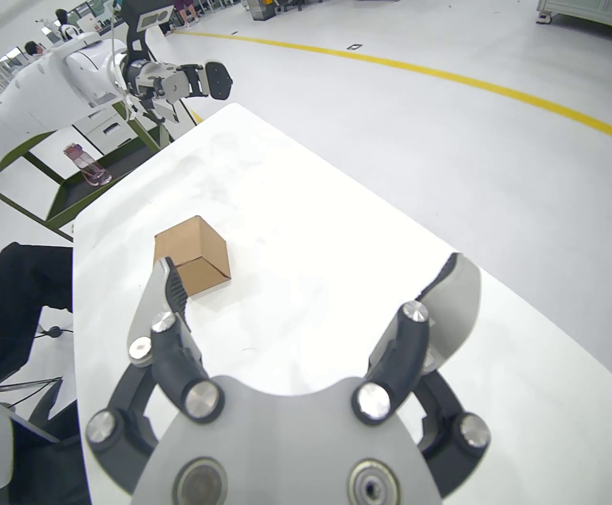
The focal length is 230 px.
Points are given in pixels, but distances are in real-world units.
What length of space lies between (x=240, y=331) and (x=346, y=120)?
154.6cm

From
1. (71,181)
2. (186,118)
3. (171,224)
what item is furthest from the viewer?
(186,118)

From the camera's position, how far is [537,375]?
20.5 centimetres

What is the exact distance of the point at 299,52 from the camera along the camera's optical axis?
2250mm

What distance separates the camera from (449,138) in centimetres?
120.6

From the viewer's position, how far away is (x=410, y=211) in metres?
1.042

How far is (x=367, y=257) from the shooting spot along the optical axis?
32.3 cm

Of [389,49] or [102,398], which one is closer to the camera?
[102,398]

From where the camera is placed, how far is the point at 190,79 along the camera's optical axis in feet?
1.196

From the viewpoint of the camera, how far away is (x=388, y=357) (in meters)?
0.066

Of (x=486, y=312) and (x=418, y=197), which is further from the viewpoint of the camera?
(x=418, y=197)

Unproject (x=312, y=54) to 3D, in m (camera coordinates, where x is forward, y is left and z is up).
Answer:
(2.168, -0.107, 1.822)

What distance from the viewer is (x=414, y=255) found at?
30.4 cm

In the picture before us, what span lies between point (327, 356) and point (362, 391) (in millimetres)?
242

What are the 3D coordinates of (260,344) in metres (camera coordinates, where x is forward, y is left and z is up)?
(0.304, 0.057, -0.142)

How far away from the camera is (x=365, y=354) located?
263 millimetres

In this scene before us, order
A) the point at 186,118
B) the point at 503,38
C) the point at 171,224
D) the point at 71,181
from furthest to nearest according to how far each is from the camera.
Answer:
the point at 503,38
the point at 186,118
the point at 71,181
the point at 171,224

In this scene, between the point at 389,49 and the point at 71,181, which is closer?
the point at 71,181

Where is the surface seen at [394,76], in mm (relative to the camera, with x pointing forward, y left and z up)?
(1646, -694, 1222)

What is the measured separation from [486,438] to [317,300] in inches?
10.27

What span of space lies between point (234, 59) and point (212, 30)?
3.924 ft

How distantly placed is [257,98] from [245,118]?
1.609 metres

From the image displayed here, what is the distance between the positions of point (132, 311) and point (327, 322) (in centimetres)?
35.2
